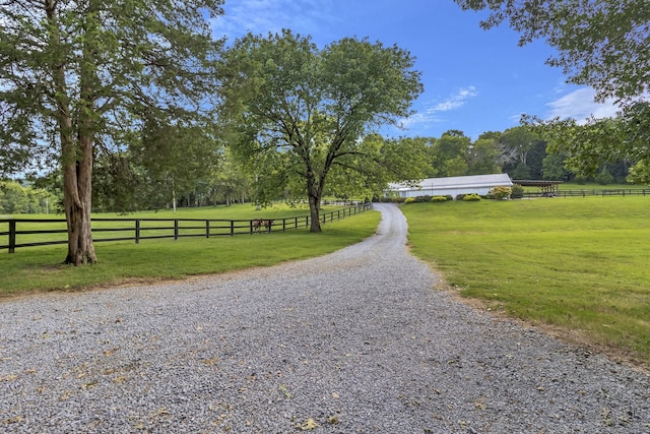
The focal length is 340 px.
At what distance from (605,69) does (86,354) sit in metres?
8.55

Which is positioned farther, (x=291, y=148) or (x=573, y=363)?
(x=291, y=148)

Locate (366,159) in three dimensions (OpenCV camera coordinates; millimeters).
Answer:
(2481, -3492, 20656)

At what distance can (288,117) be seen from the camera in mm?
19688

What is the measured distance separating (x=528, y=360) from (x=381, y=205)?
172ft

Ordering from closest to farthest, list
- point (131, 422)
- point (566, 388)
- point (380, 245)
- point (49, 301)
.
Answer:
point (131, 422)
point (566, 388)
point (49, 301)
point (380, 245)

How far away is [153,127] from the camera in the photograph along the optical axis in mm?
9609

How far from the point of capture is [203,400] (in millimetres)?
2900

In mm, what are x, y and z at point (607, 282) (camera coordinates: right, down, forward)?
(6622, 1522, 8016)

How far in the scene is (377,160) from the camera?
2034 centimetres

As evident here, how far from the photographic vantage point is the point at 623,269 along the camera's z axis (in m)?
9.66

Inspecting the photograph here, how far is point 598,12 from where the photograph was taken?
5227 millimetres

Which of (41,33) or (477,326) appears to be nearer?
(477,326)

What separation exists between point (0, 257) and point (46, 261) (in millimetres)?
1441

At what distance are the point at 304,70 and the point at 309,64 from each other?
1157mm

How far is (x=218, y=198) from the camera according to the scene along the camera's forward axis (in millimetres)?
69188

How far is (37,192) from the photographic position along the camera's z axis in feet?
36.2

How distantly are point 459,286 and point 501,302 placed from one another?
1.41 meters

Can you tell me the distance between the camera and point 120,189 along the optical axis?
11.5 m

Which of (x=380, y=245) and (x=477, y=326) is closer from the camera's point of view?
(x=477, y=326)

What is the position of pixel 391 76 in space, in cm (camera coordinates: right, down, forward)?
(347, -730, 1784)

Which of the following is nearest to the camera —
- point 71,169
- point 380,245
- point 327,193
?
point 71,169

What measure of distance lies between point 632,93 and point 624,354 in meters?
3.73
